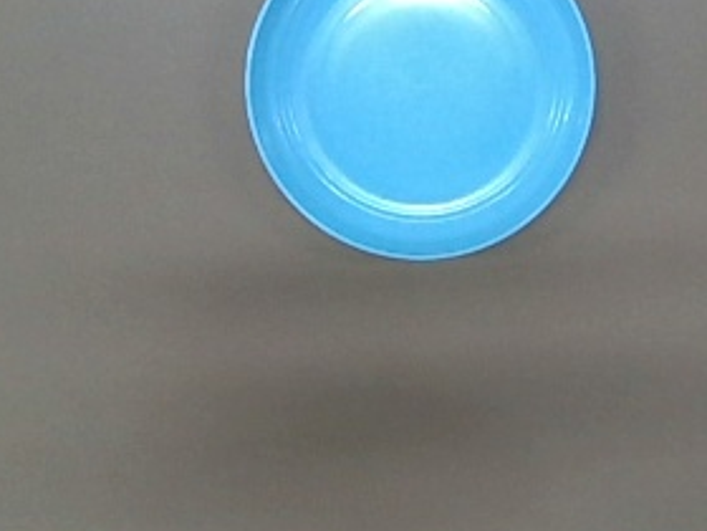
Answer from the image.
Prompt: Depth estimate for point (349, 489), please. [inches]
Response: 24.8 in

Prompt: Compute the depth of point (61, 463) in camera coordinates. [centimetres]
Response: 64.0 cm

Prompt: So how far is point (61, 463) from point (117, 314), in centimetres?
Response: 10.6 cm

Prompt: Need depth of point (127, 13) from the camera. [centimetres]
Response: 57.1 cm

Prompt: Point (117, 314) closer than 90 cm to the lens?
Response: yes

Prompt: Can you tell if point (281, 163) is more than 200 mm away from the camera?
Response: yes

